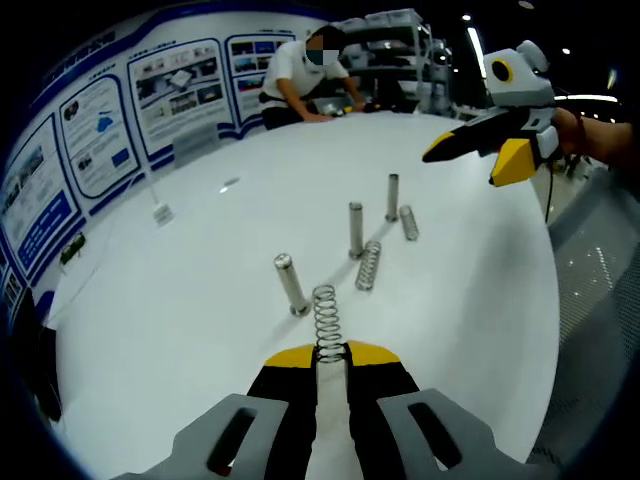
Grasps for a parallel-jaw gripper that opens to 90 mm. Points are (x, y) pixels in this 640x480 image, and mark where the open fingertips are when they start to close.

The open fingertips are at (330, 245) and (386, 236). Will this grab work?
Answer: Yes

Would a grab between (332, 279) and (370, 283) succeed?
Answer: No

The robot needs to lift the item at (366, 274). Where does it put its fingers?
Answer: [[342, 243], [376, 233]]

